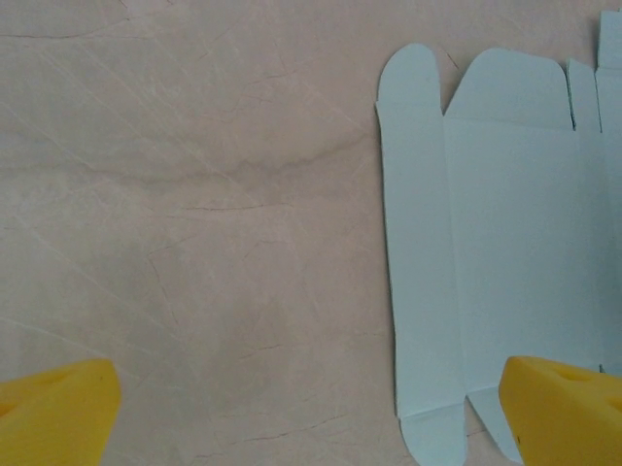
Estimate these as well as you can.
<question>camera distance: the surface at column 291, row 324 less than the surface at column 364, row 54? Write 1 for yes and 0 for no.</question>
<answer>1</answer>
<question>camera distance: the surface at column 280, row 94 less than the surface at column 518, row 167? Write 1 for yes and 0 for no.</question>
<answer>1</answer>
<question>camera distance: the surface at column 74, row 102 less than the surface at column 392, row 239? Write 1 for yes and 0 for no.</question>
<answer>1</answer>
<question>How far does the surface at column 148, row 390 lie from the point of view of this shot? A rough figure will do.</question>
<answer>13 cm.</answer>
<question>Can you measure the surface at column 74, row 102 to the surface at column 148, row 390? A rough figure will do.</question>
<answer>10 cm.</answer>
